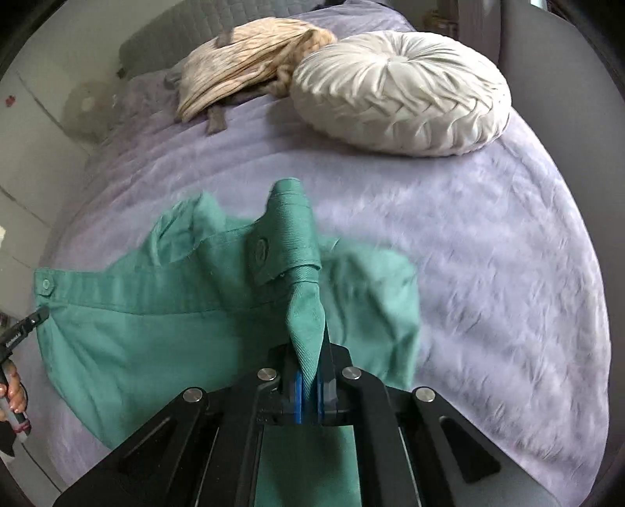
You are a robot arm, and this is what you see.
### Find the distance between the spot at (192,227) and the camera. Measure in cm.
24.3 cm

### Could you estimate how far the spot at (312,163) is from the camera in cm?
26.3 cm

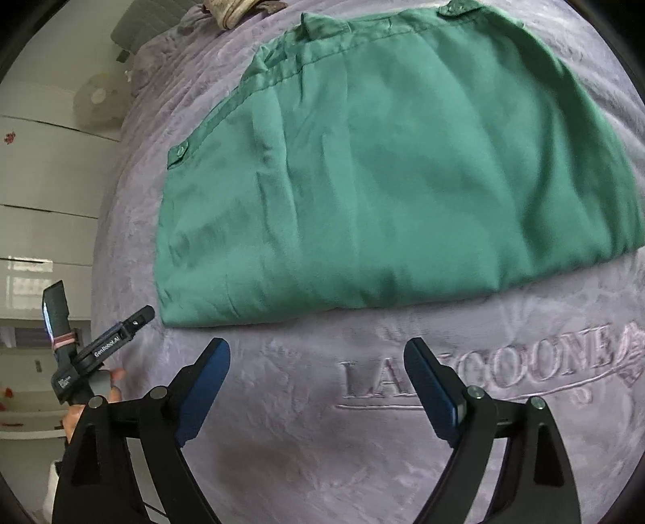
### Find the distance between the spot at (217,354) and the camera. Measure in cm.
9.5 cm

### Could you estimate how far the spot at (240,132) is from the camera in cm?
21.9 cm

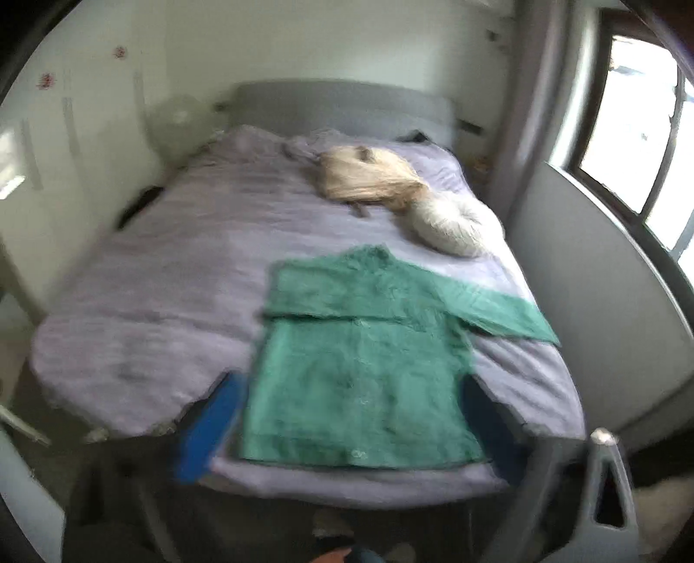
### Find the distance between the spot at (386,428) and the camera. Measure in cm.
46.1 cm

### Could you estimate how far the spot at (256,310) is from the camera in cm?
67.2 cm

